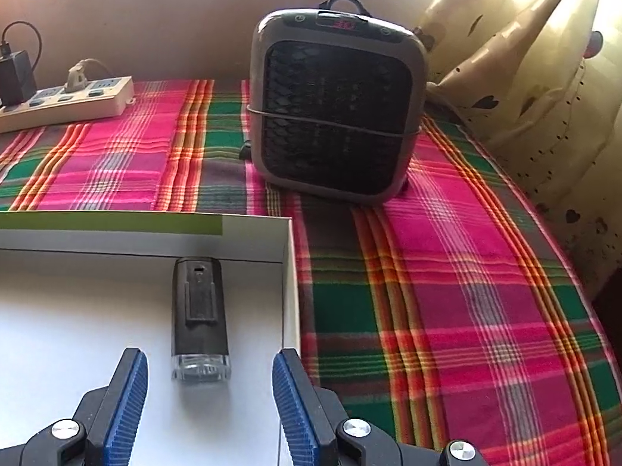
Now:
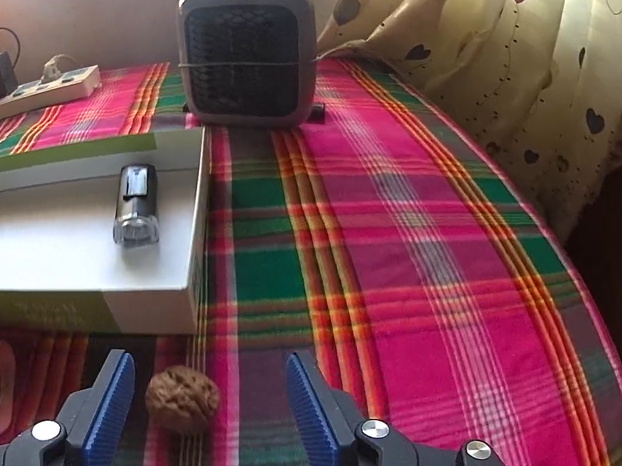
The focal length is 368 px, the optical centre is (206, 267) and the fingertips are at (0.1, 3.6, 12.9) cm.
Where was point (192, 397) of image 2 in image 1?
out of view
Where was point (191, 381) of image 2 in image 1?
out of view
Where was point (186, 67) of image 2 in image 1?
[259, 114]
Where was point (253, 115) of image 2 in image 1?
[335, 188]
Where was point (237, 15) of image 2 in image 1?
[335, 59]
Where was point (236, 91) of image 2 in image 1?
[319, 156]
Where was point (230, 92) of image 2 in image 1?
[311, 156]
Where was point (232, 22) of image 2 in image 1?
[327, 68]
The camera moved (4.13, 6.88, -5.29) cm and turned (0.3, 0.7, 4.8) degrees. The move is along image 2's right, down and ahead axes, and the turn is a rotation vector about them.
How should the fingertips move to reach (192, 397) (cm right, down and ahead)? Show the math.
Same point in image 1: out of view, so can't triangulate
Depth by eye: about 13.2 cm
Right of the camera: about -0.5 cm
Down from the camera: about 4.9 cm
From the fingertips = (right, down, depth) - fingertips = (-0.5, 4.9, 13.2) - (0.1, 3.6, 12.9) = (-0.6, 1.3, 0.3) cm
Between the fingers? maybe
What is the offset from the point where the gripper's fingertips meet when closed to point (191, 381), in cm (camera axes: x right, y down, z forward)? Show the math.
Same point in image 1: out of view, so can't triangulate
Depth by eye: about 13.7 cm
Right of the camera: about -0.6 cm
Down from the camera: about 4.4 cm
From the fingertips = (right, down, depth) - fingertips = (-0.6, 4.4, 13.7) - (0.1, 3.6, 12.9) = (-0.7, 0.8, 0.8) cm
Between the fingers? maybe
